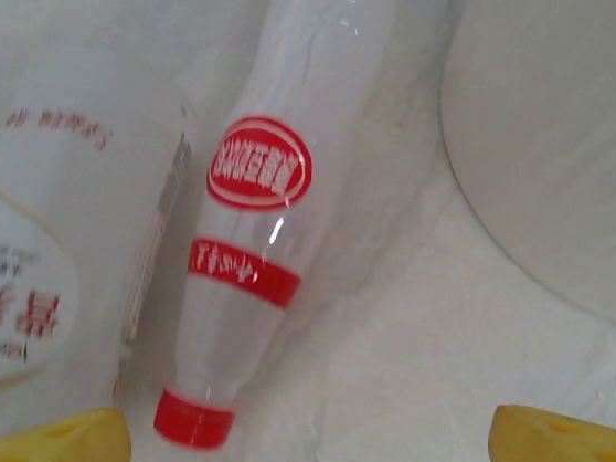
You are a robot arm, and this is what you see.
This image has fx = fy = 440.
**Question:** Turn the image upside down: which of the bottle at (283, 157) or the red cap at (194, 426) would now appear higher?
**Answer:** The red cap.

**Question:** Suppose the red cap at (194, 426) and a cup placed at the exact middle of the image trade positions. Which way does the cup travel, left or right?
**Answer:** Left.

